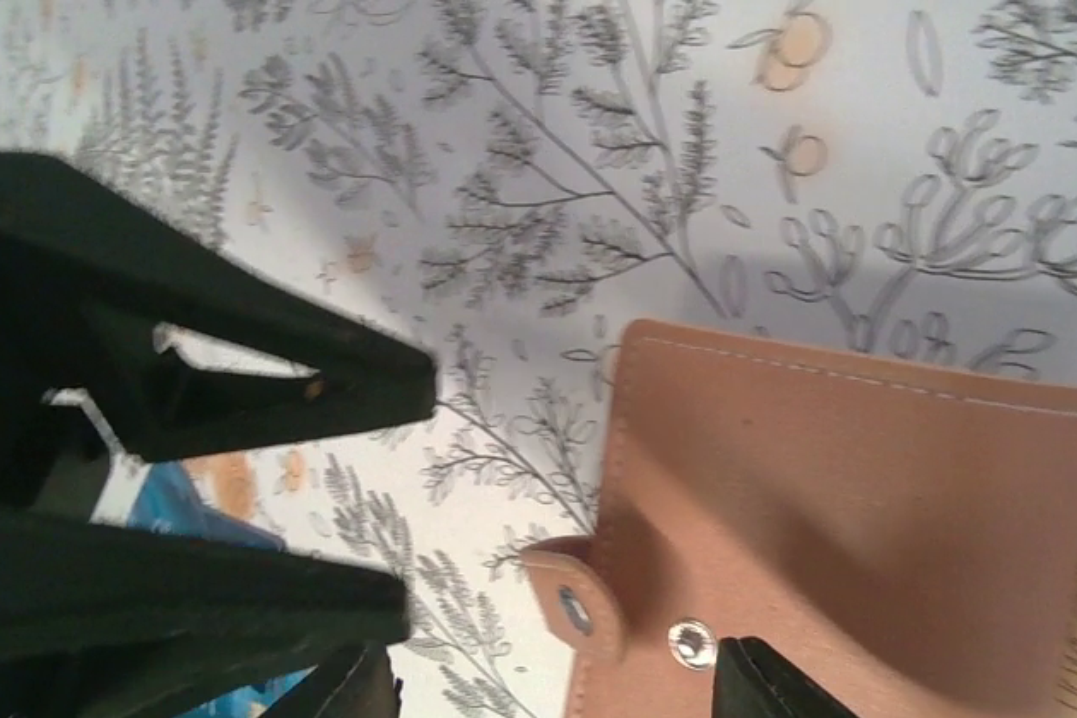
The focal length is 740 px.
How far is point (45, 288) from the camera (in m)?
0.122
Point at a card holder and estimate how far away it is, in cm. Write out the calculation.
Location: (845, 491)
Opposite edges: (523, 557), (1062, 642)
Size in pixels = √((1062 - 523)² + (642 - 557)²) = 546 px
True size ≈ 8.4 cm
Distance = focal length × true size / size in pixels = 740 × 8.4 / 546 = 11.4 cm
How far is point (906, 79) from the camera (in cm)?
11.9
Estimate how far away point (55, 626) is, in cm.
8.8
